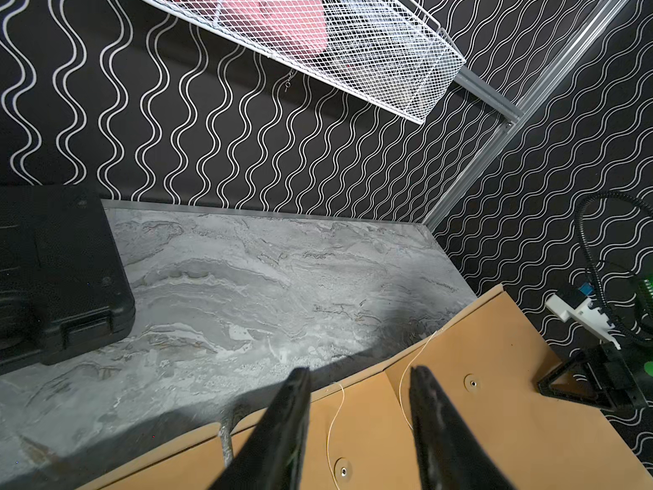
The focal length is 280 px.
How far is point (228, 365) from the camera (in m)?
0.356
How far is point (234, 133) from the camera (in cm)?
46.9
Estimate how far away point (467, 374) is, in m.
0.388
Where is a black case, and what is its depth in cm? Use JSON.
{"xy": [49, 295], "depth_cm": 25.8}
